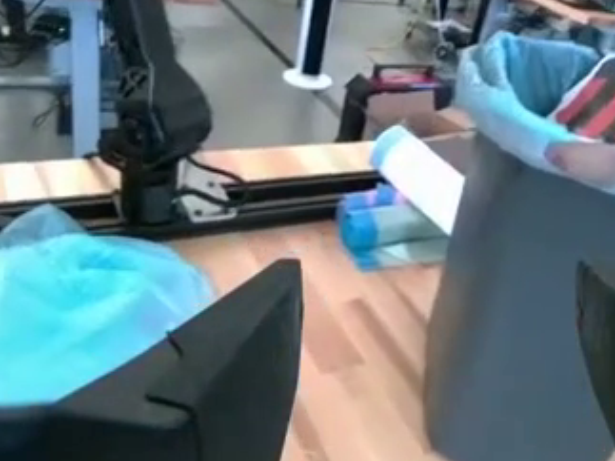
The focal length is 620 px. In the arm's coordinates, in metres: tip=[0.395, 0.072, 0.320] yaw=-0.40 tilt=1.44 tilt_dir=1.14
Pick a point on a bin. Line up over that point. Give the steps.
Bin: at (516, 425)
Going straight down, the gripper lands: below the image
Error right in the image ≈ 0.128 m
Error up in the image ≈ 0.216 m
Image right, in the arm's axes = (cos(yaw), sin(yaw)) = (cos(-0.40), sin(-0.40)) = (0.921, -0.389)
Image up, in the arm's axes = (-sin(yaw), cos(yaw)) = (0.389, 0.921)
Move = error right × image right + error up × image up = 0.128 × (0.921, -0.389) + 0.216 × (0.389, 0.921) = (0.202, 0.149) m
Target = tip + move = (0.395, 0.072) + (0.202, 0.149) = (0.597, 0.221) m
Distance to move = √(0.202² + 0.149²) = 0.251 m
Lined up before the move (within 0.02 m)? 0.251 ≥ 0.02, so no
